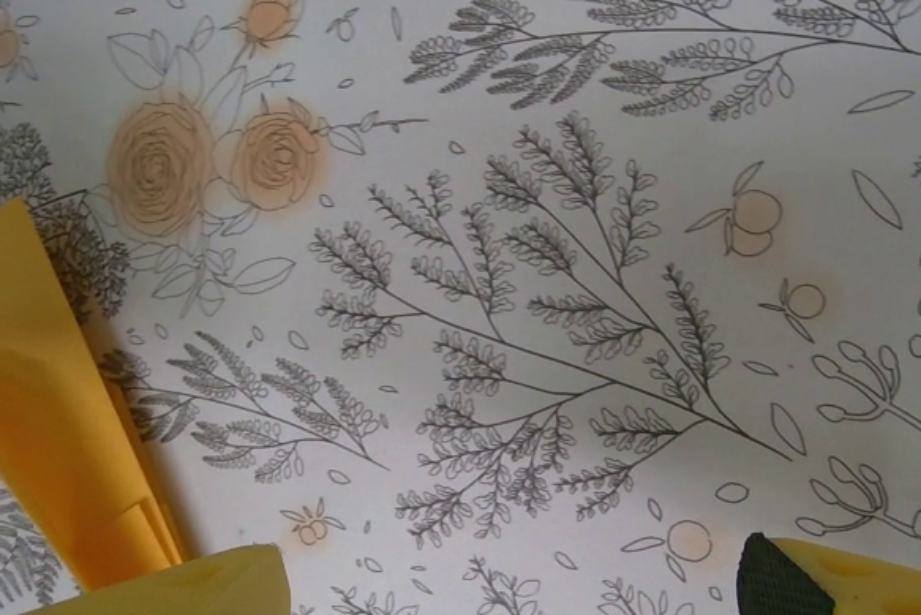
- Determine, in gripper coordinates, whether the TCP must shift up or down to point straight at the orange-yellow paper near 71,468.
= down
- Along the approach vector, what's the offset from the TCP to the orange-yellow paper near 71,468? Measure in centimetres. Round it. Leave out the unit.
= 7
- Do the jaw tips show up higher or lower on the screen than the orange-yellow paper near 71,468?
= lower
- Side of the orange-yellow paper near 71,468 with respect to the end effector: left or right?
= left
